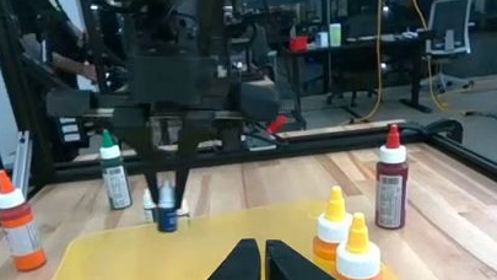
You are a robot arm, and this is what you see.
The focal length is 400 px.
Prompt: What is the longest measurement of the maroon bottle at 390,179, in centimeters?
Response: 12.0 cm

Prompt: To grasp the maroon bottle at 390,179, what opening width is needed, in centimeters?
Response: 3.4 cm

Prompt: Give me the range from the camera to the maroon bottle at 390,179. Use centimeters.
Response: 44.8 cm

Prompt: What's the depth of the orange-topped bottle at 20,224 in this frame, in centimeters?
Response: 45.0 cm

